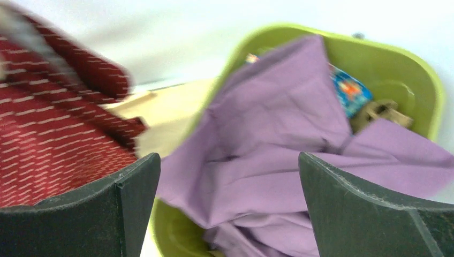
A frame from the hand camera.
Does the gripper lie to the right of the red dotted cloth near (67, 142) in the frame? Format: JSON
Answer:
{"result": true}
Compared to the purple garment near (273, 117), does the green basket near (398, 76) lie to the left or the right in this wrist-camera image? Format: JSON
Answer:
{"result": "right"}
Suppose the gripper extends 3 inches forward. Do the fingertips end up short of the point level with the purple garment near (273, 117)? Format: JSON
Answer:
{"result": true}
